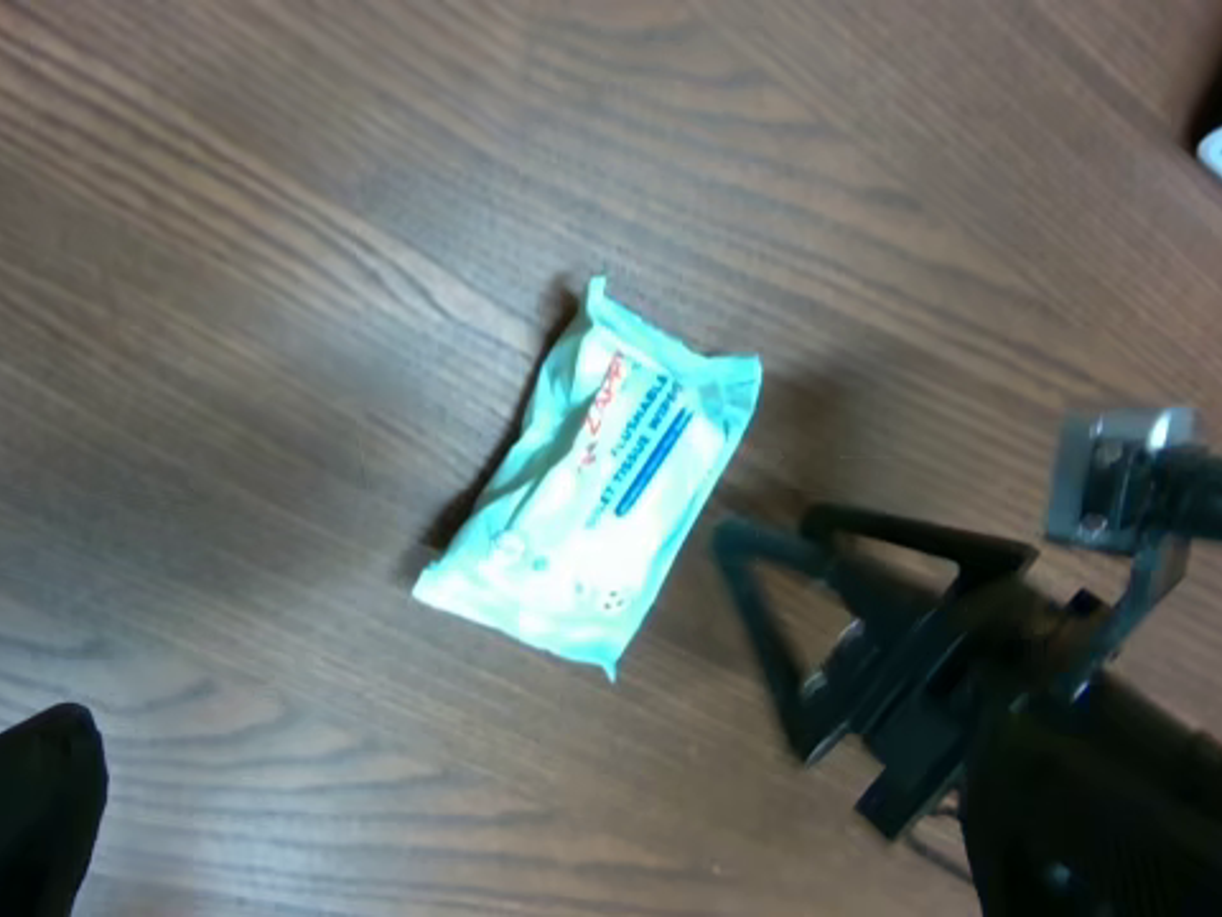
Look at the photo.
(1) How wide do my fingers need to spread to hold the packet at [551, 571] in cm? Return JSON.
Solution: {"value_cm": 6.6}
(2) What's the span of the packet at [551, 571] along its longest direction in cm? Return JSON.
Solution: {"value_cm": 11.7}
